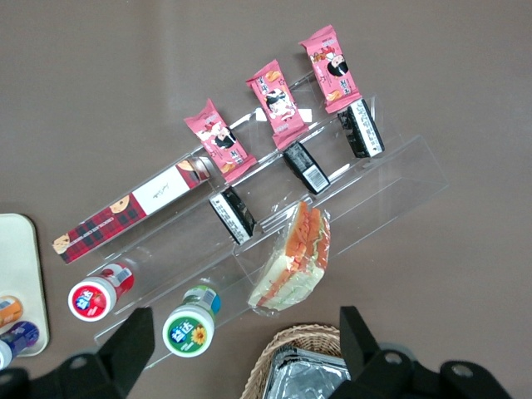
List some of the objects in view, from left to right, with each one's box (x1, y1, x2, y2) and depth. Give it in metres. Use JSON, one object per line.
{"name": "white tray", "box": [0, 214, 49, 357], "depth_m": 0.580}
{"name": "red plaid cookie box", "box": [52, 158, 209, 264], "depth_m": 0.456}
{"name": "white bottle green lid", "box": [68, 277, 117, 322], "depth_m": 0.412}
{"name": "clear acrylic display rack", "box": [90, 74, 447, 368], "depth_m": 0.578}
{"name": "white bottle green lid", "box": [162, 304, 215, 357], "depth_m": 0.354}
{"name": "pink snack packet", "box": [185, 99, 257, 183], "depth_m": 0.493}
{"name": "black small box", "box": [209, 187, 256, 244], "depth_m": 0.428}
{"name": "wicker basket", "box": [240, 324, 341, 399], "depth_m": 0.564}
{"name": "pink snack packet", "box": [246, 60, 308, 150], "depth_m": 0.485}
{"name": "wrapped sandwich", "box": [249, 202, 330, 311], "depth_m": 0.326}
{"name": "silver foil package", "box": [263, 346, 350, 399], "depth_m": 0.534}
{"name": "black small box", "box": [283, 141, 330, 195], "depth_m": 0.421}
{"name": "pink snack packet", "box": [299, 25, 362, 113], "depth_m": 0.490}
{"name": "black small box", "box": [338, 99, 385, 158], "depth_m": 0.420}

